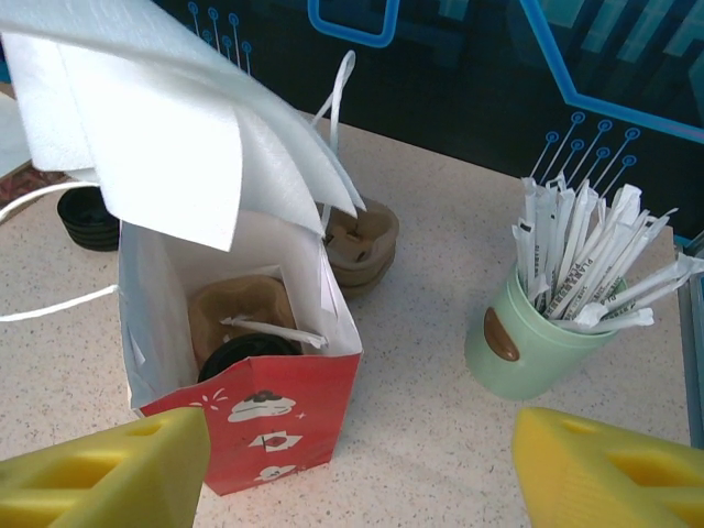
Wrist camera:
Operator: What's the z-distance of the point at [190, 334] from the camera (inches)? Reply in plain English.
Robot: Roughly 17.6 inches from the viewpoint.
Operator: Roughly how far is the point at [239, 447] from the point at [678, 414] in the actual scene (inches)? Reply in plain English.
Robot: About 19.2 inches, straight-line.
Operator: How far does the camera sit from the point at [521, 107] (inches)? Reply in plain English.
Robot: I'd estimate 23.9 inches.
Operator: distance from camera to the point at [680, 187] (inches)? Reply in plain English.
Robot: I'd estimate 23.8 inches.
